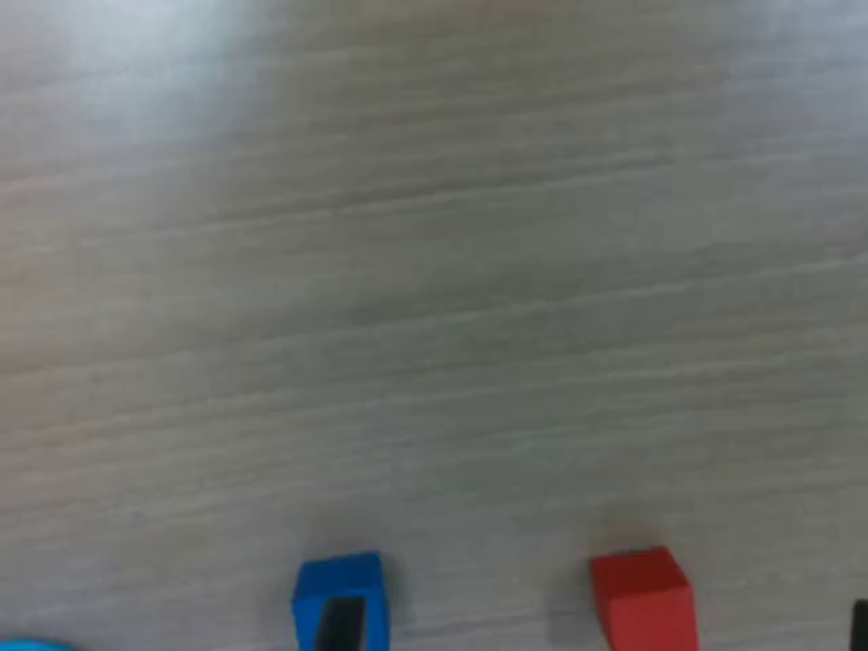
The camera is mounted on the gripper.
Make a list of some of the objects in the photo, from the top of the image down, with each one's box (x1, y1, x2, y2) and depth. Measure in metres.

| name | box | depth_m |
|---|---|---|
| red cube | [590, 548, 698, 651] | 0.248 |
| blue cube | [292, 552, 391, 651] | 0.256 |

